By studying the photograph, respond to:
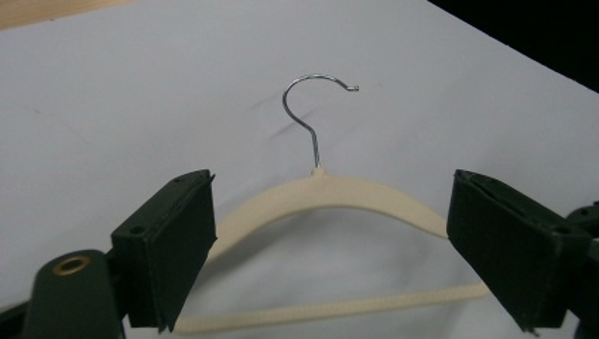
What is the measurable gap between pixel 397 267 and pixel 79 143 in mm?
210

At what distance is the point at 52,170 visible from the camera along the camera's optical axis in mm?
177

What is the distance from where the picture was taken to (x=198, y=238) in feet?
0.287

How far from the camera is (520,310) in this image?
7.1 cm

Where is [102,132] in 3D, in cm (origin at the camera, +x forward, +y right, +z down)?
(19.9, -12.9, -2.5)

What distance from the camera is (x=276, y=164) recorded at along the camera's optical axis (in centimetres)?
20.8

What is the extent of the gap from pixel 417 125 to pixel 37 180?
0.266 metres

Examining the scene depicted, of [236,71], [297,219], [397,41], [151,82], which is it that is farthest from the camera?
[397,41]

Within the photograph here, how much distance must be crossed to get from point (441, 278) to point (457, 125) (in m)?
0.145

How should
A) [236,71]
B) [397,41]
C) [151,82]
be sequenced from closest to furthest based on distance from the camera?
[151,82] → [236,71] → [397,41]

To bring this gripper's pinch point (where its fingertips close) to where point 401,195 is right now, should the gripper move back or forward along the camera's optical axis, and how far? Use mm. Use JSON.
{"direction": "forward", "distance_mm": 49}

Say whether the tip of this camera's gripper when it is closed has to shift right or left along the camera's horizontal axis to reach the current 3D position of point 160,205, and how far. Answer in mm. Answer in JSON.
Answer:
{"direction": "left", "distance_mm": 44}

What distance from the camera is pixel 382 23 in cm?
35.0

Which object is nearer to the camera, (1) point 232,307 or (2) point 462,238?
(2) point 462,238

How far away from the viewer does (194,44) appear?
0.881 feet

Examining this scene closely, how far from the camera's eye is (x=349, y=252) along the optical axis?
18.1 centimetres

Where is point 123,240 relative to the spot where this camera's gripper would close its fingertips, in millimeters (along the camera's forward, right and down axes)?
(-50, -46, 7)

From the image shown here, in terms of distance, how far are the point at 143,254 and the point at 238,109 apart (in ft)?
0.595

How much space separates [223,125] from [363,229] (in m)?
0.121

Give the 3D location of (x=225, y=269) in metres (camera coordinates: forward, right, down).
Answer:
(0.163, -0.040, 0.053)

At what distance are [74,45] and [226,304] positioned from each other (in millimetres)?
236

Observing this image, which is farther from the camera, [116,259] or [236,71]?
[236,71]

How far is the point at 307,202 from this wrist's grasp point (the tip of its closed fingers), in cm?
4.1

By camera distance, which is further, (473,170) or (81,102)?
(473,170)

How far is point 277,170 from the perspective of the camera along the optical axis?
8.09 inches

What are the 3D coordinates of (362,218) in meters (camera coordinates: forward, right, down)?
(0.195, 0.039, 0.031)

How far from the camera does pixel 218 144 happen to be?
21.0 cm
